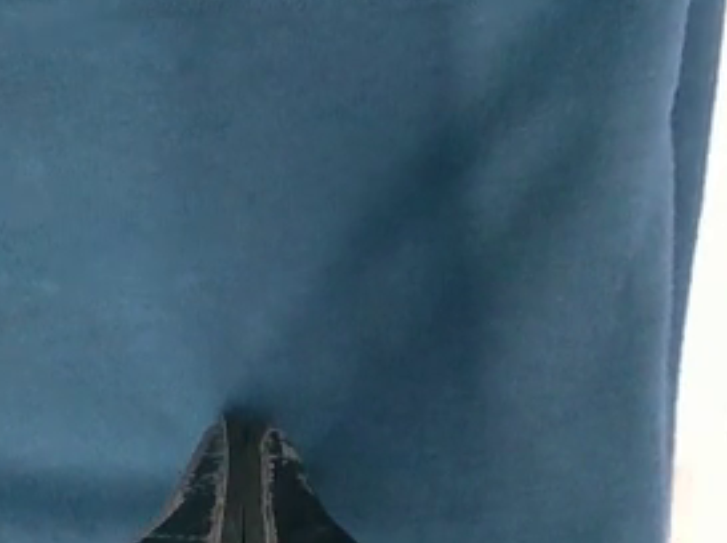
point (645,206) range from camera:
5.4 inches
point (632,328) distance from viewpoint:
5.5 inches
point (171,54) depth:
5.4 inches
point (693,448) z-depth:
6.0 inches
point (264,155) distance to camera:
5.5 inches
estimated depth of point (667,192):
5.5 inches
